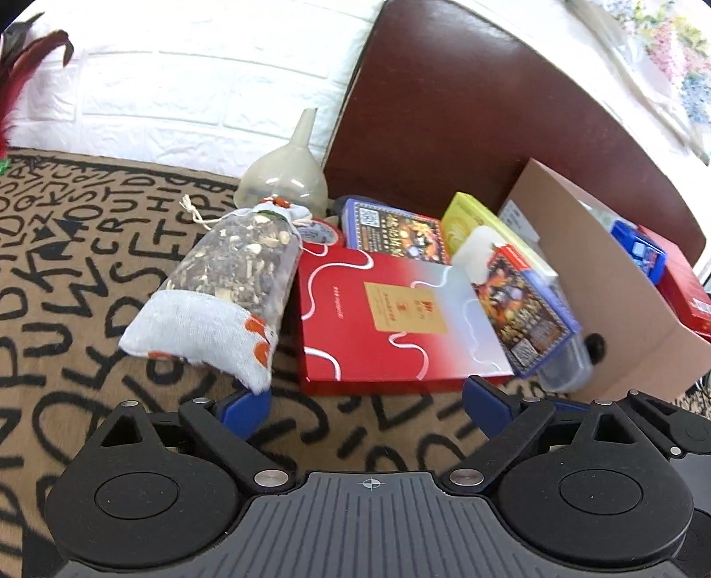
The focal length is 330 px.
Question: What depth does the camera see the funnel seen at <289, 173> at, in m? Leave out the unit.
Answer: 0.257

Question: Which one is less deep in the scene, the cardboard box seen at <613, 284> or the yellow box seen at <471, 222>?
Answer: cardboard box

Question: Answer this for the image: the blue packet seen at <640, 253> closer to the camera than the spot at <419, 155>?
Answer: yes

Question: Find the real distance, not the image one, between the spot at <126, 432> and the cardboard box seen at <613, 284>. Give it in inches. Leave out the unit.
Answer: 12.2

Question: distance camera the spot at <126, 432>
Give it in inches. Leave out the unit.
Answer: 2.9

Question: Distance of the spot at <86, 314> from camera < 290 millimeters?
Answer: yes

